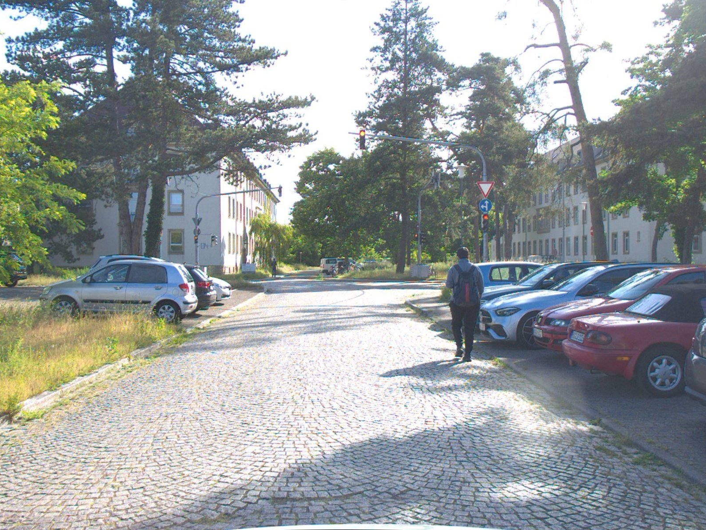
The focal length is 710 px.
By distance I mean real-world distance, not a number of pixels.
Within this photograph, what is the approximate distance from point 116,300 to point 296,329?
4670 millimetres

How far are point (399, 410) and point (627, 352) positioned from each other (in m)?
2.94

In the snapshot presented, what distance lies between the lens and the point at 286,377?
9252 millimetres

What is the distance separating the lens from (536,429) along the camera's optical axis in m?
6.73

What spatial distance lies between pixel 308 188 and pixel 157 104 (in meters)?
43.3

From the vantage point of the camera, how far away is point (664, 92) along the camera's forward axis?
63.4ft

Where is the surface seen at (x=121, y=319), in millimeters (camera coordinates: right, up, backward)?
(-4742, -1059, -14487)

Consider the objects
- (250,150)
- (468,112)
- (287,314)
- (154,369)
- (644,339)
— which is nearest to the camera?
(644,339)

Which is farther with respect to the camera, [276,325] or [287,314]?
[287,314]

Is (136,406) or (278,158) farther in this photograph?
(278,158)

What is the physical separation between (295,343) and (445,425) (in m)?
6.59

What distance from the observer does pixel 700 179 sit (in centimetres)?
1820

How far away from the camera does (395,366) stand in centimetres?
1041

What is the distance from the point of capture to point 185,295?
17434 mm

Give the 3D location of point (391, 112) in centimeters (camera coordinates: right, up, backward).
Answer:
(333, 1274, -6252)

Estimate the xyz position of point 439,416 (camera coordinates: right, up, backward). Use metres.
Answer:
(0.87, -1.46, -7.21)

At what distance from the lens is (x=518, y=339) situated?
13000 millimetres

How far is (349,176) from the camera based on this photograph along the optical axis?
73.8m

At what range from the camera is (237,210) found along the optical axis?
77.8 metres

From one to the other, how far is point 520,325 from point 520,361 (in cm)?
170

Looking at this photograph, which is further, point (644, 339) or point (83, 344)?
point (83, 344)

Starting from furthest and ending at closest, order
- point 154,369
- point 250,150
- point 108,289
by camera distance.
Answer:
point 250,150, point 108,289, point 154,369

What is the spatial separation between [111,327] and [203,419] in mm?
7854
